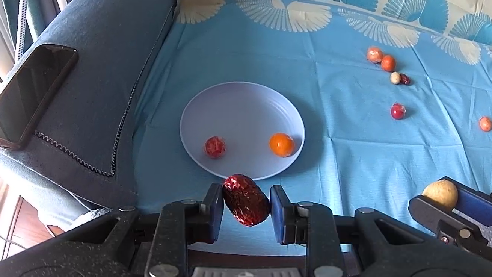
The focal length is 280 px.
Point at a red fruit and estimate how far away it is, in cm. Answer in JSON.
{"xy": [248, 205], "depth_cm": 13.2}
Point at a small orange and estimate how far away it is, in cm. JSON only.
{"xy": [282, 144], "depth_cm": 42.0}
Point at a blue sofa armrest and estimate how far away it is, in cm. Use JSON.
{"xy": [117, 23], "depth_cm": 42.2}
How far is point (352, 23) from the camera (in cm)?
72.7
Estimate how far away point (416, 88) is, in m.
0.582
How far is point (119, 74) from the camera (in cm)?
40.6
